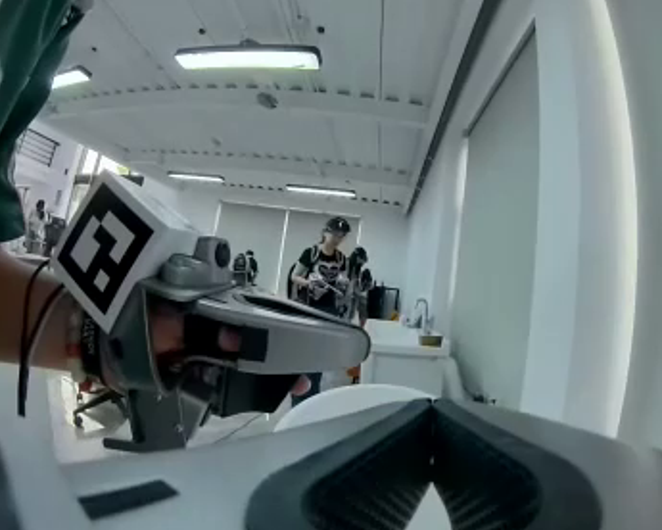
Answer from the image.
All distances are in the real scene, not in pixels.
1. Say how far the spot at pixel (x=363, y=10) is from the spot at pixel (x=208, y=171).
I'd say 348.2 centimeters.
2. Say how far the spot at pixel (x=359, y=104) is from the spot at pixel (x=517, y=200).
I'd say 201.3 centimeters.
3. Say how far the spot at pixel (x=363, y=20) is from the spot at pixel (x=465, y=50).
I'd say 77.1 centimeters.
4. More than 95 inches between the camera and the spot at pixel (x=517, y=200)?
No.
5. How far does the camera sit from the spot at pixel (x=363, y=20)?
I'd estimate 169.3 centimeters.
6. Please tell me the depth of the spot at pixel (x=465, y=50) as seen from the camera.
About 164.5 centimeters from the camera.
